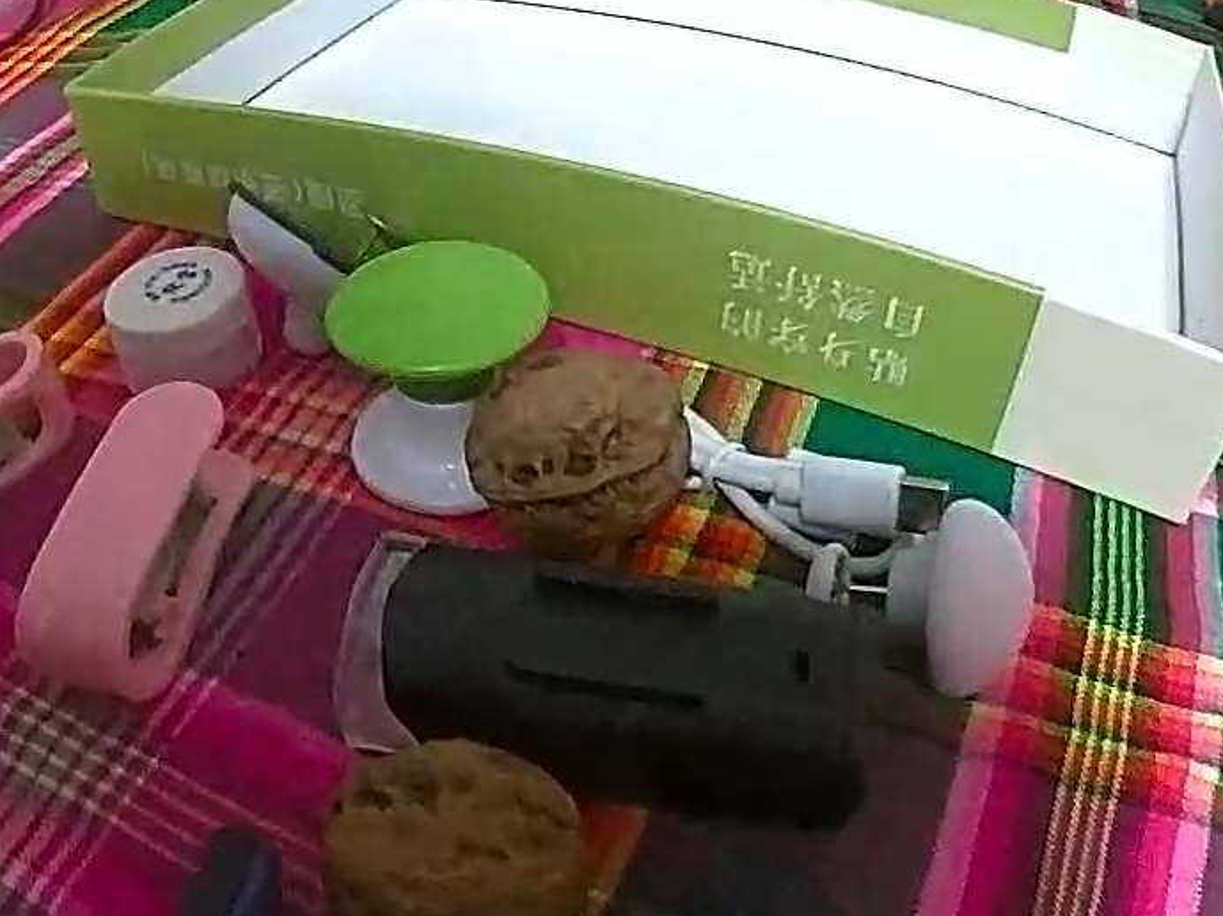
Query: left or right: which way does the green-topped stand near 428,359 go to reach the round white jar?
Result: left
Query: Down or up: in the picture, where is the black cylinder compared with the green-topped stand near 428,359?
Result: down
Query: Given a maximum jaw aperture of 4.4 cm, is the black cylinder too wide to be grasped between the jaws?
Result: no
